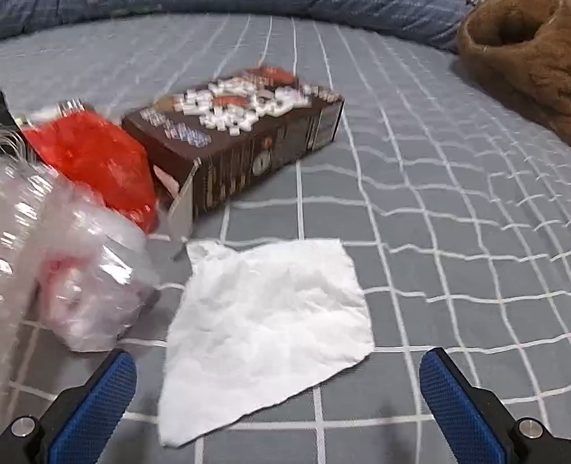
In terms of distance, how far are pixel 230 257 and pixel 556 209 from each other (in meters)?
0.330

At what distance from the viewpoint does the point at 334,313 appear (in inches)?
6.20

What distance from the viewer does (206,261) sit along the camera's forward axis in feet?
0.527

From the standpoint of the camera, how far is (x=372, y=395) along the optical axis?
0.145m

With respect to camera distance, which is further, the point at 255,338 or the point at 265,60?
the point at 265,60

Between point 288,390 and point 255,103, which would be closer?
point 288,390

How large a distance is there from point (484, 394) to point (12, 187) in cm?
18.4

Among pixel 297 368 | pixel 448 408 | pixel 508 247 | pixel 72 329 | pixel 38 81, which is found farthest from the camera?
pixel 38 81

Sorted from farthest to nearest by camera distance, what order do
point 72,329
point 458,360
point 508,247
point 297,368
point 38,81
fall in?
point 38,81 > point 508,247 > point 458,360 > point 297,368 > point 72,329

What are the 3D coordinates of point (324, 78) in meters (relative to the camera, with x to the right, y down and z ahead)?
(0.053, -0.210, 0.446)

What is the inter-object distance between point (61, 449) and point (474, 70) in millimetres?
731

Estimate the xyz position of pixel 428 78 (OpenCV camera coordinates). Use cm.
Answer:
(24.4, -26.6, 52.9)

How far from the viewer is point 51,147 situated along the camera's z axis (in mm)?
182

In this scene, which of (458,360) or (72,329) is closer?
(72,329)

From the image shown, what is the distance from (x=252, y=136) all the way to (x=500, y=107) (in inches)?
19.36

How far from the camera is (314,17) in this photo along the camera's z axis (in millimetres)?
729

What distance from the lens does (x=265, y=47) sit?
534 mm

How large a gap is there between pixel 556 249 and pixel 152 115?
343 mm

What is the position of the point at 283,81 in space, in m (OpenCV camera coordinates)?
(-0.001, -0.126, 0.276)

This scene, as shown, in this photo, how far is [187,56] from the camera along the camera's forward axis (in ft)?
1.545

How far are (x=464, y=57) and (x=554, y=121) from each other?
21.3 cm

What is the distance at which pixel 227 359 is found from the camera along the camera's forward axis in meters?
0.145

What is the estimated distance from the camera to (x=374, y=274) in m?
0.200
